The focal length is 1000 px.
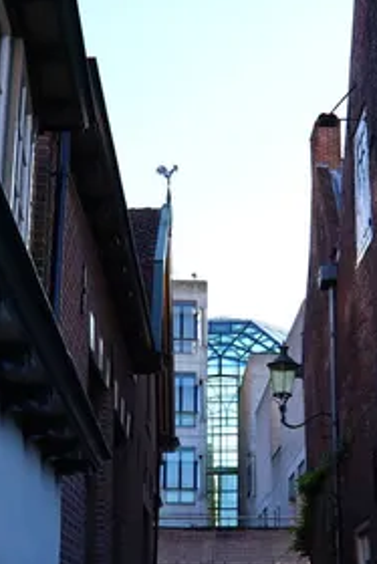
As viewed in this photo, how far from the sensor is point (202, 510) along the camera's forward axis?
45.8m

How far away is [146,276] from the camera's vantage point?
55.0 feet

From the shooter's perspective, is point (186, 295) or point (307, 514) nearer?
point (307, 514)

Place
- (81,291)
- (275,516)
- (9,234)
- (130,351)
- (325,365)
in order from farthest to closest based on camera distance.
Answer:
(275,516)
(325,365)
(130,351)
(81,291)
(9,234)

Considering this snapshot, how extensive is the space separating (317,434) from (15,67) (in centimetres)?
1430

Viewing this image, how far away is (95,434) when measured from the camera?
21.2ft

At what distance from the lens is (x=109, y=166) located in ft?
28.3

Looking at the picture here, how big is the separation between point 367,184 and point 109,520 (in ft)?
18.9

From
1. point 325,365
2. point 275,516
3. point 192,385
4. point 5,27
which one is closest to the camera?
point 5,27

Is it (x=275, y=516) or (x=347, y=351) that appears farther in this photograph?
(x=275, y=516)

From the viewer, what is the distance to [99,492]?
9902 millimetres

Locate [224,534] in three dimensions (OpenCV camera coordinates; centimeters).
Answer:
(102, 714, 2773)

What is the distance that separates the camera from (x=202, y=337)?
160 feet

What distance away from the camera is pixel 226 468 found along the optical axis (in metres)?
52.4

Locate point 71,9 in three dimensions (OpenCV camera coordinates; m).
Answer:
(-0.68, -1.59, 6.11)

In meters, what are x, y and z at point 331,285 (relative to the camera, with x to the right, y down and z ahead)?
(2.29, 0.05, 16.02)

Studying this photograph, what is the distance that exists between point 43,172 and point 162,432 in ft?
51.6

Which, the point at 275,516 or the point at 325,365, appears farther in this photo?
the point at 275,516

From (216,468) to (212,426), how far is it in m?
2.29

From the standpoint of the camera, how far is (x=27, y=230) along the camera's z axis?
6.56 metres

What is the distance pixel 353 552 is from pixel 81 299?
7.74 meters

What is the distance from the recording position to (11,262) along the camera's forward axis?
3.73 meters

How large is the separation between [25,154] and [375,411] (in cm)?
735
